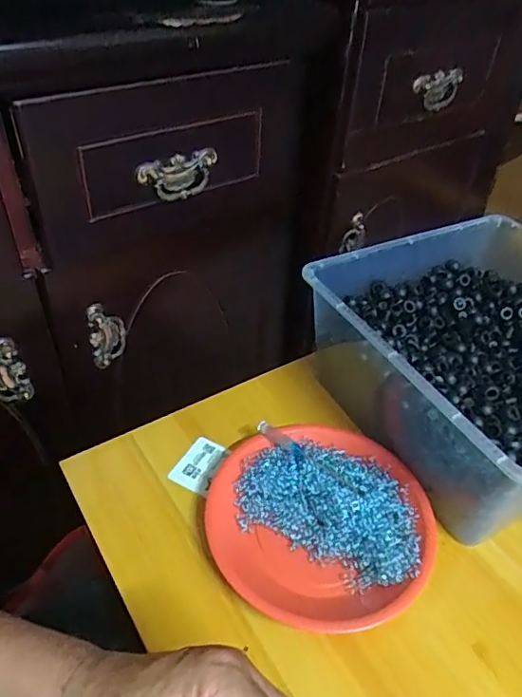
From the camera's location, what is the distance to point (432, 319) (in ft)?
1.961

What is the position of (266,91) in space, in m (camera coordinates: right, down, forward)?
(0.005, -0.269, 0.564)

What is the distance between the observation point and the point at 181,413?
1.895ft

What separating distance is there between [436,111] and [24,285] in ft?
1.839

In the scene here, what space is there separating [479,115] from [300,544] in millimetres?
668

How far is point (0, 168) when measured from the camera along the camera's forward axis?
0.435 meters

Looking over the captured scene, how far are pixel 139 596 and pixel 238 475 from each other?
13.1 cm

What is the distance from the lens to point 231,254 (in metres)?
0.662

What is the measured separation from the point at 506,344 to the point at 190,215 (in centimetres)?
37.4

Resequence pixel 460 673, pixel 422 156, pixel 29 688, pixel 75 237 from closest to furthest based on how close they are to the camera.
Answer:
pixel 29 688 < pixel 460 673 < pixel 75 237 < pixel 422 156

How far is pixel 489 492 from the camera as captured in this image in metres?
0.421

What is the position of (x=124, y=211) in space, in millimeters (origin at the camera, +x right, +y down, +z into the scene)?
(-136, -137, 536)

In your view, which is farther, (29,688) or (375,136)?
(375,136)

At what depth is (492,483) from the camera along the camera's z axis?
0.417 meters

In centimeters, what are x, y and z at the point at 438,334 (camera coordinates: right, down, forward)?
(19.4, -1.5, 58.8)

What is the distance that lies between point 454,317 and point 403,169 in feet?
0.833

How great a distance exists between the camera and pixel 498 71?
75.4 centimetres

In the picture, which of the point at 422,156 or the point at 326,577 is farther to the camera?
the point at 422,156

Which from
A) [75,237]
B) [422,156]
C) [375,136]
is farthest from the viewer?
[422,156]

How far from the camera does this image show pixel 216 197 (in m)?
0.586

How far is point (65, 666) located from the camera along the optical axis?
0.910 ft

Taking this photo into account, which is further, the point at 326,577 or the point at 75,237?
the point at 75,237

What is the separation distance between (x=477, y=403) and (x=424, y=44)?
1.405ft
